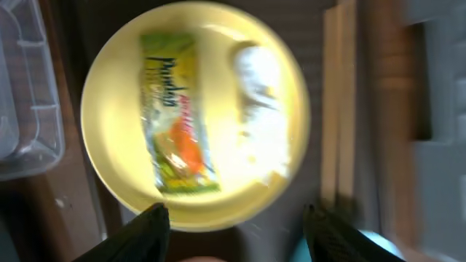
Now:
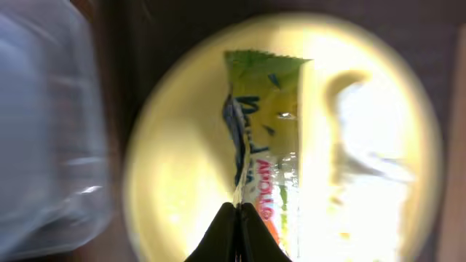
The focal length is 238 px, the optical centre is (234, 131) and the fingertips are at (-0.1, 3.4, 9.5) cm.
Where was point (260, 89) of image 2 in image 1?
[174, 54]
